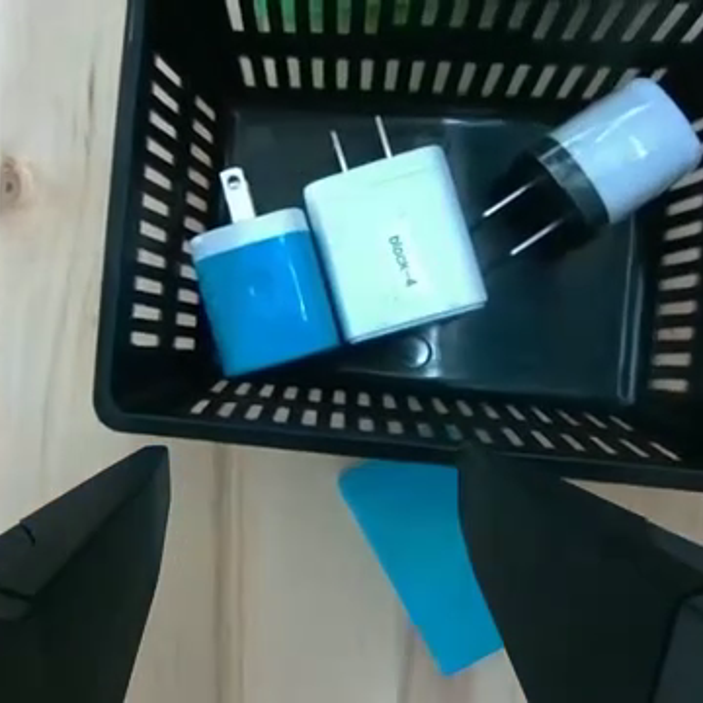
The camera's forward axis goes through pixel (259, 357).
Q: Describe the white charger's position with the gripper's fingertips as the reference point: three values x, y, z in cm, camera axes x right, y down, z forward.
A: (2.2, -5.6, 5.2)
